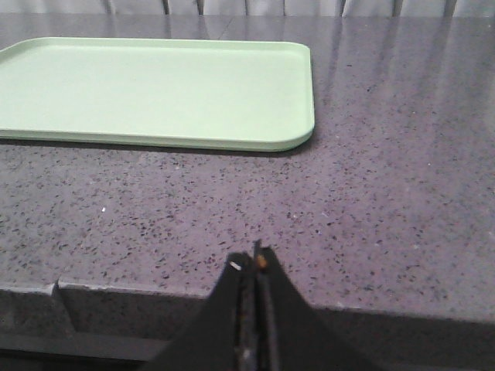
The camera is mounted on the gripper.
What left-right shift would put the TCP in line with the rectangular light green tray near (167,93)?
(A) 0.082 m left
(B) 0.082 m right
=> A
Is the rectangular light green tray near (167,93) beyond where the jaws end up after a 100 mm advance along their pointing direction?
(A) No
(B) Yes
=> B
